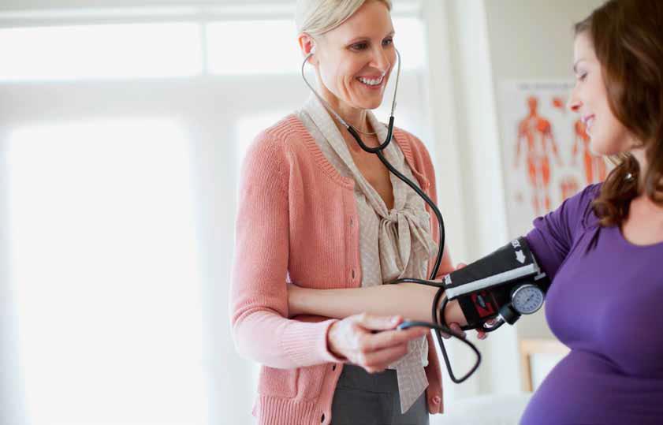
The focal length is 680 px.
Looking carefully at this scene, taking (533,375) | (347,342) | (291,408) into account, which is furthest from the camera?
(533,375)

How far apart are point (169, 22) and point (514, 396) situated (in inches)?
89.3

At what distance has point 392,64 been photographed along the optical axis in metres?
1.45

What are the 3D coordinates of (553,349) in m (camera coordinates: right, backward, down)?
(0.93, -2.84, 0.57)

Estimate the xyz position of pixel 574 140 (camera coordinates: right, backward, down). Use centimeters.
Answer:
(116, -326, -34)

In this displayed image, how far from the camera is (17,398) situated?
3055 millimetres

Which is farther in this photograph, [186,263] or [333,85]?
[186,263]

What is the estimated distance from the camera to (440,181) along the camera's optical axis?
339 cm

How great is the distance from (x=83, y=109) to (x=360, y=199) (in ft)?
7.29

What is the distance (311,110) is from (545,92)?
215cm

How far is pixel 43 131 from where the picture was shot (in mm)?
3141

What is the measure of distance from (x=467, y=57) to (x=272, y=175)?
2369 mm

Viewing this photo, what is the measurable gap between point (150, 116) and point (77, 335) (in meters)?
1.07

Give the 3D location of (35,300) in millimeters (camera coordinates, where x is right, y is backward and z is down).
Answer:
(-1342, -3088, 397)

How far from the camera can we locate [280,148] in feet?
4.25

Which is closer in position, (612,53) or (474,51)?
(612,53)

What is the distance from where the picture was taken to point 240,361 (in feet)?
10.5

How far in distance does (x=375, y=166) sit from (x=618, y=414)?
688 millimetres

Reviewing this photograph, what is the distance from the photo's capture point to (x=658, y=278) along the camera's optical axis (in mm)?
1016

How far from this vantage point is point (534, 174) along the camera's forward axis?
320cm

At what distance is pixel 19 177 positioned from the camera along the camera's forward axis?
312cm

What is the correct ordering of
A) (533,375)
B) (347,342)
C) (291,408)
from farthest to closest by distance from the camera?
(533,375) > (291,408) > (347,342)

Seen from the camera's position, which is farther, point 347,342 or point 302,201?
point 302,201
